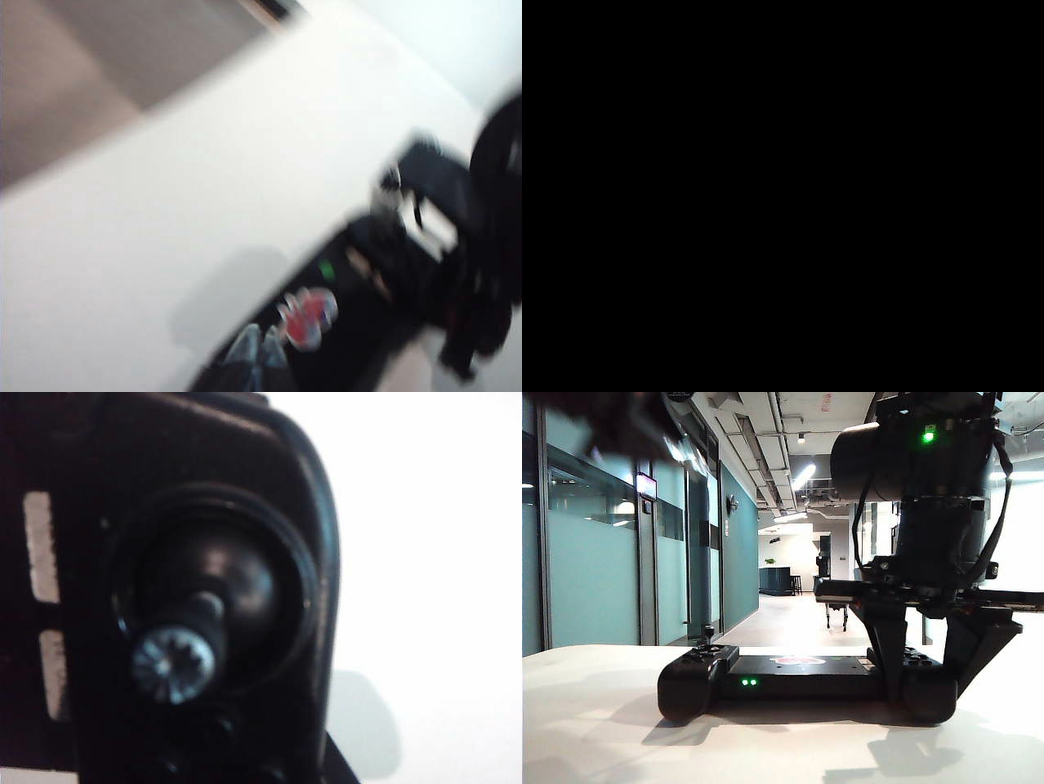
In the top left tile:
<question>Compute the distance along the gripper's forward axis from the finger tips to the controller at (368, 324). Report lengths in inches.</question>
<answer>Roughly 6.3 in ahead of the tips.</answer>
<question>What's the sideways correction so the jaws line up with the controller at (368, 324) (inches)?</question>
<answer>Maybe 2.3 in right.</answer>
